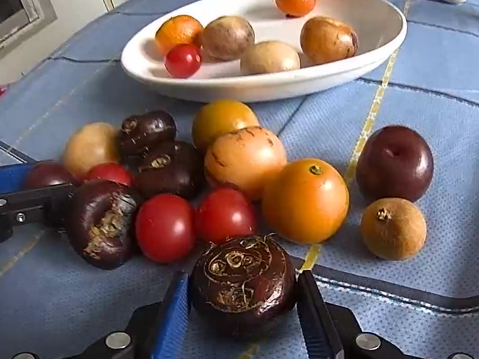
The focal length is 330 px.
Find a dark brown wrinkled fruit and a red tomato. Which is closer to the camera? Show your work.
Dark brown wrinkled fruit: pixel (244, 279), depth: about 11.3 cm
Red tomato: pixel (164, 219), depth: about 14.1 cm
Depths: 11.3 < 14.1
Closer: dark brown wrinkled fruit
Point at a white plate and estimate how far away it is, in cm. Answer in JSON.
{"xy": [377, 22], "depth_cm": 25.9}
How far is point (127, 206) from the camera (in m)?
0.148
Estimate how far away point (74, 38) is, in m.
0.461
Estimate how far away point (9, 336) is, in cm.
13.3
